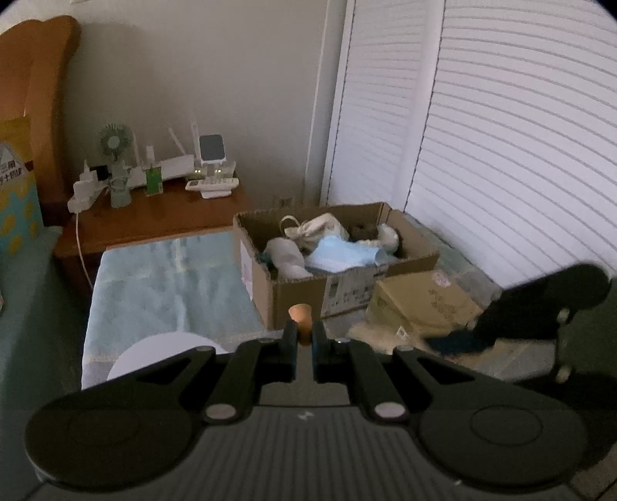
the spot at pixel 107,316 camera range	27 cm
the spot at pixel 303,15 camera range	68 cm
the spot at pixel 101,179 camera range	62 cm
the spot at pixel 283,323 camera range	29 cm
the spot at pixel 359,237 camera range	36 cm
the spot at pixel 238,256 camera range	34 cm
